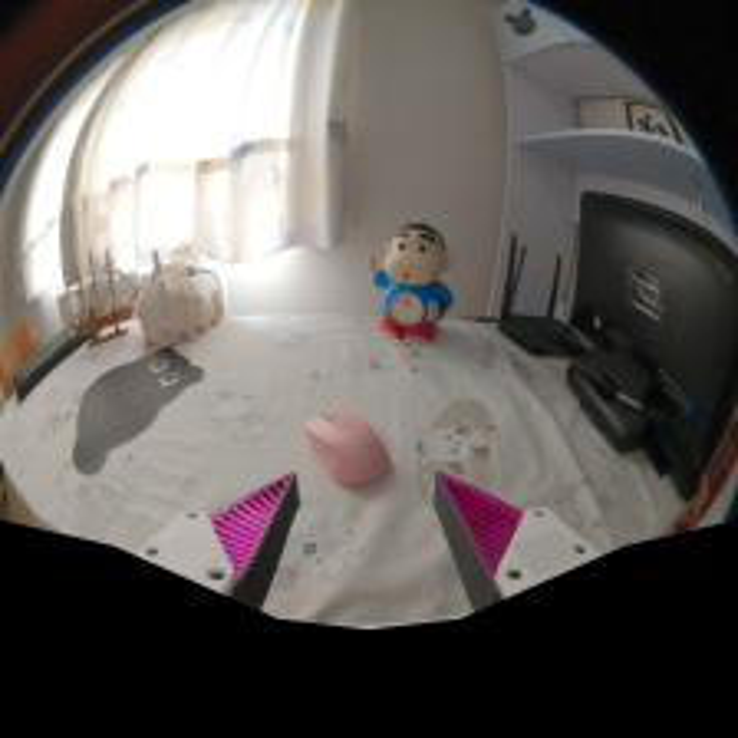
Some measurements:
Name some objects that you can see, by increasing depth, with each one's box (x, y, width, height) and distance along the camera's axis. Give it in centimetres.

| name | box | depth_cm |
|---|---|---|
| pink computer mouse | [303, 412, 89, 76] | 27.9 |
| white fabric bag | [138, 250, 86, 99] | 45.3 |
| cartoon boy figurine | [369, 221, 82, 122] | 45.9 |

